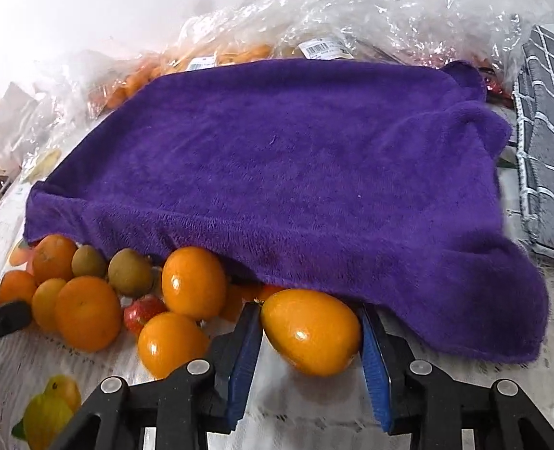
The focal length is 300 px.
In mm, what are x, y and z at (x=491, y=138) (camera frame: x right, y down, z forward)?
(132, -56, 145)

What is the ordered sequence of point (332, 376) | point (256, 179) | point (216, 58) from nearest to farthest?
point (332, 376), point (256, 179), point (216, 58)

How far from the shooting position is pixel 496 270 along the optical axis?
87 millimetres

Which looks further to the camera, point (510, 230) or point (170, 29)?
point (170, 29)

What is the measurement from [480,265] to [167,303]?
133mm

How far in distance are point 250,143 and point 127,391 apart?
0.195 meters

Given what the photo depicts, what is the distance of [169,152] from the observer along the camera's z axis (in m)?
0.242

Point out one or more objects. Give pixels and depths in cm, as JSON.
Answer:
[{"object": "small red strawberry", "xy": [144, 314], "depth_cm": 12.7}, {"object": "glossy oval orange-yellow fruit", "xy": [311, 330], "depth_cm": 9.3}, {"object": "fluffy purple towel", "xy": [285, 168], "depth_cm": 19.7}]

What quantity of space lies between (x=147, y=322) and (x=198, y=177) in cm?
11.6

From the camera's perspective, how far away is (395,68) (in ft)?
0.739

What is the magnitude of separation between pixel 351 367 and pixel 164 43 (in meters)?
0.525

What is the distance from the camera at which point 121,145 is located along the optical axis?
265 mm

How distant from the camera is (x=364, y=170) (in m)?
0.182

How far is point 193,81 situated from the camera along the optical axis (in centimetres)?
29.7

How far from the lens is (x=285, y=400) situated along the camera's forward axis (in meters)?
0.107

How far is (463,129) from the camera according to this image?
0.150 m

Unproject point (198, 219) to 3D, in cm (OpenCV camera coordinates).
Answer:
(-3.6, -0.3, 13.4)
